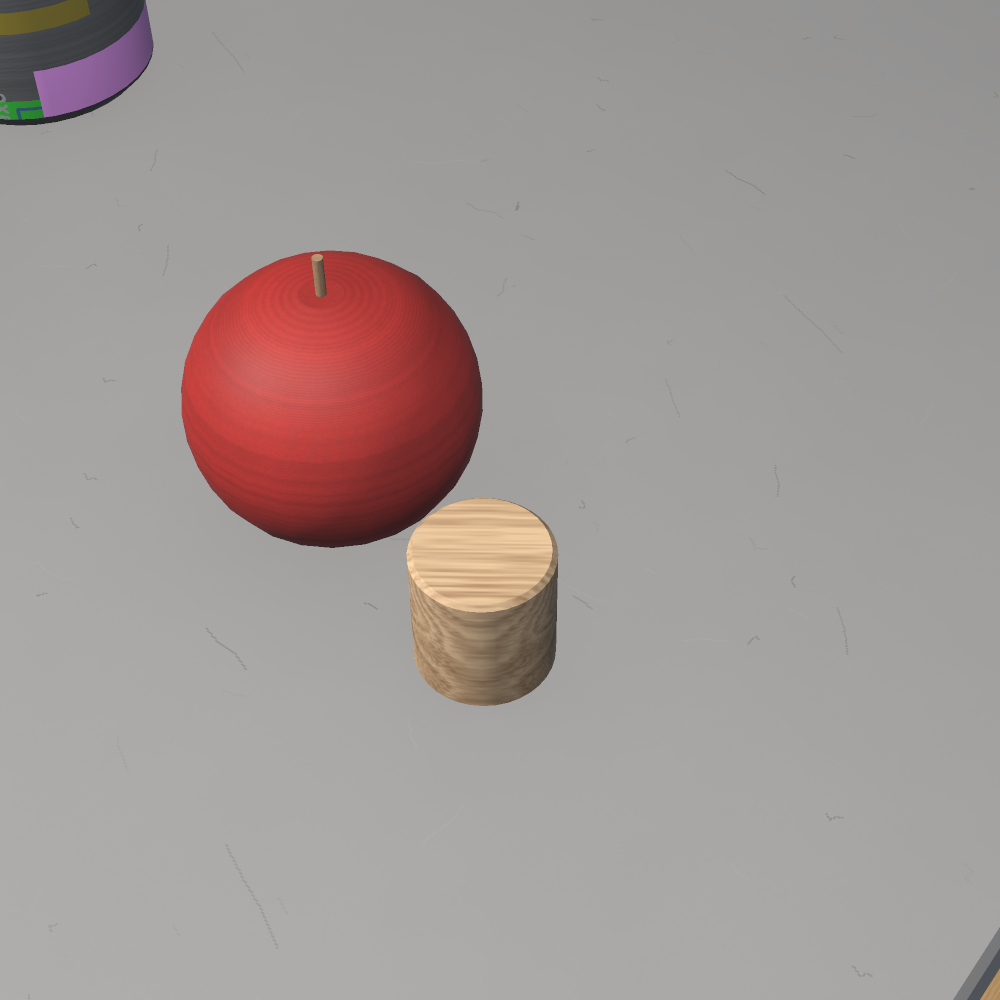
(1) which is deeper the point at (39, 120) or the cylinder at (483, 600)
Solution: The point at (39, 120) is farther.
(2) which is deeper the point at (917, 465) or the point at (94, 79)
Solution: The point at (94, 79) is farther.
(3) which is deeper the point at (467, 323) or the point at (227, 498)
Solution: The point at (467, 323) is farther.
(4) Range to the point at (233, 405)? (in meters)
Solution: About 0.375 m.
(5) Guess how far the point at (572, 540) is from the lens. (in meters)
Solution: About 0.417 m from the camera.
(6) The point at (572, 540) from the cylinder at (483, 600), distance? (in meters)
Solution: Best guess: 0.063 m.
